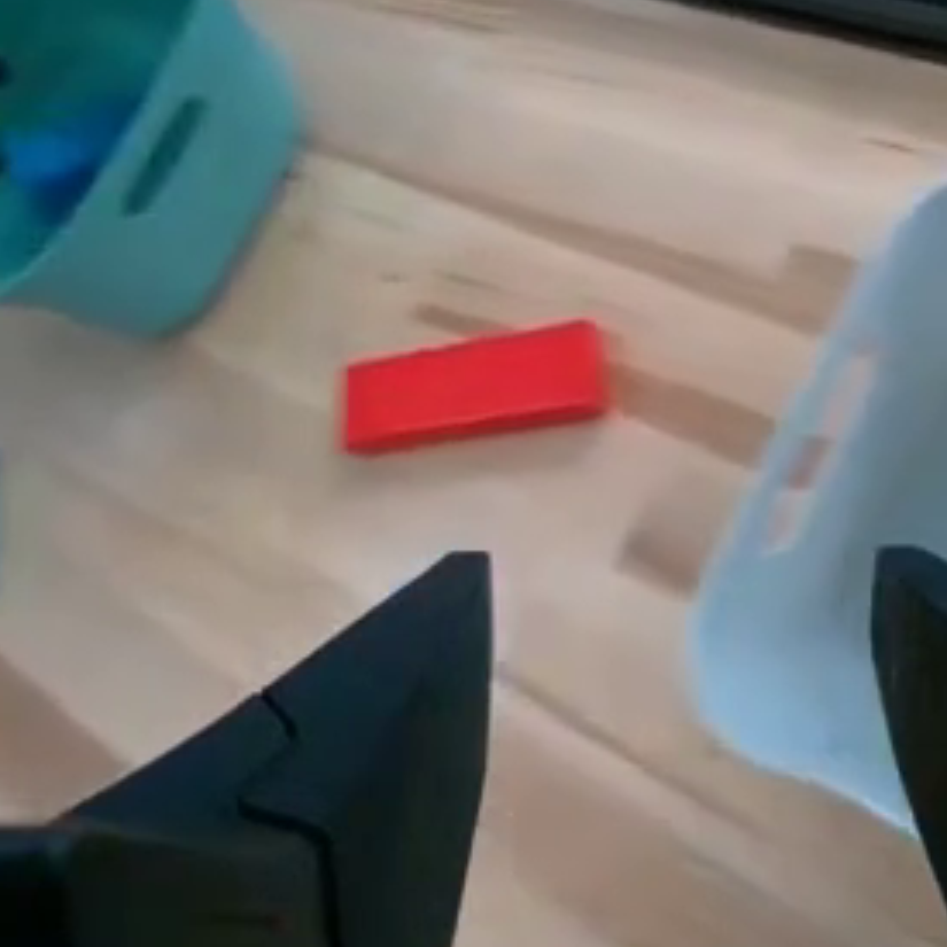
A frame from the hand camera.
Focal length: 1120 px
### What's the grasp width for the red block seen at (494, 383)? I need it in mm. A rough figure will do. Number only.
30

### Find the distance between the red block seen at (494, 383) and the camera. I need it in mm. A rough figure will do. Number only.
357

